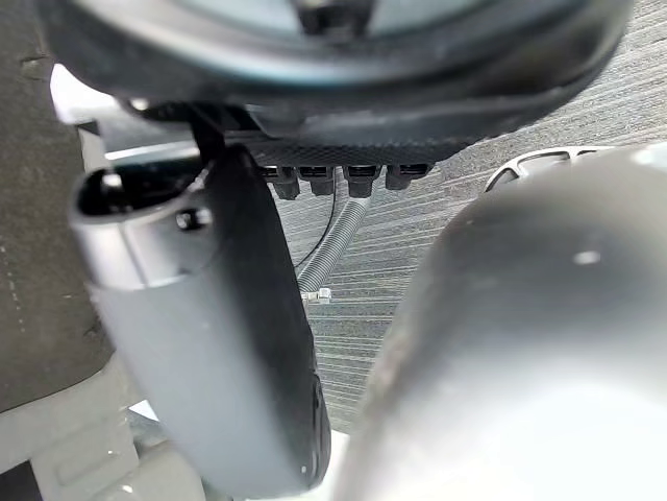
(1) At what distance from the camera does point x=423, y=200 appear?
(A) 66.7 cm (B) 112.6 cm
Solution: A
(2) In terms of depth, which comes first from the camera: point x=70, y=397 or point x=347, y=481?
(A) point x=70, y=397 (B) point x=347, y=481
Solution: B
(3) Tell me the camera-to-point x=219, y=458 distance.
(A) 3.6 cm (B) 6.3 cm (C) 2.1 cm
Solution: B
